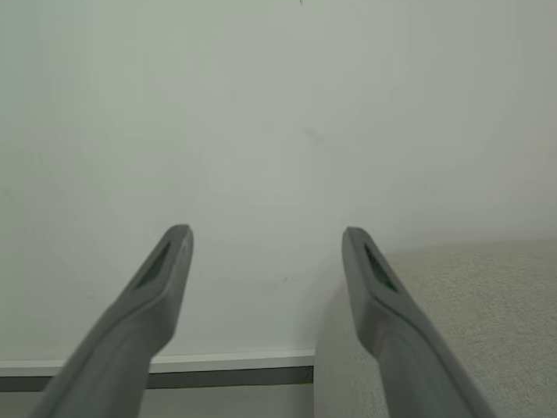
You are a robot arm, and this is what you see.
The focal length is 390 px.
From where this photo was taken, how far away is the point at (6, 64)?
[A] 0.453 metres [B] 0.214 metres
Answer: [A] 0.453 metres
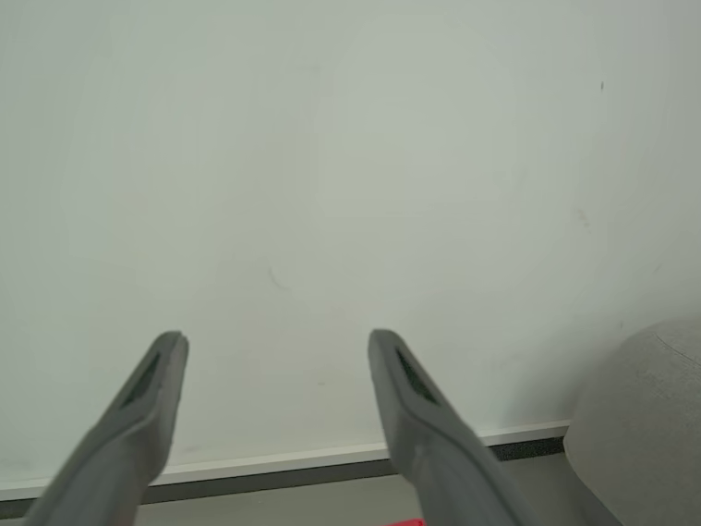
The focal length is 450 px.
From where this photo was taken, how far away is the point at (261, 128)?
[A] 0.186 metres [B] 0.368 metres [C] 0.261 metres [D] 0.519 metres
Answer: [D] 0.519 metres
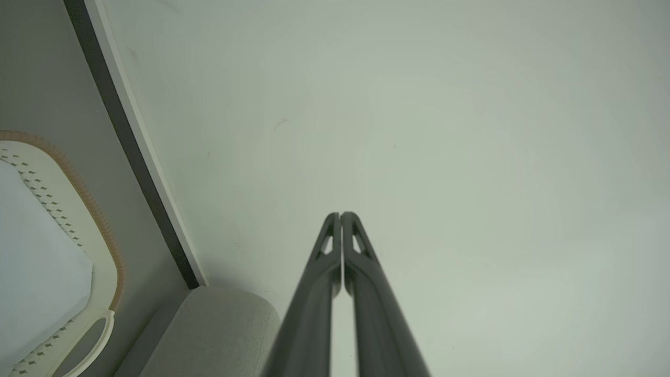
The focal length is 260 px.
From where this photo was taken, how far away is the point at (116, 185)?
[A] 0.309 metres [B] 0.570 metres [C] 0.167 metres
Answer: [B] 0.570 metres
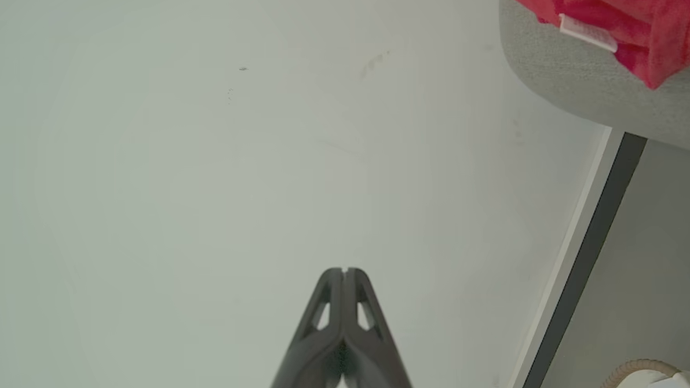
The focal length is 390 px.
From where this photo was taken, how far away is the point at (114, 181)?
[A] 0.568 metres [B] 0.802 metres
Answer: [A] 0.568 metres
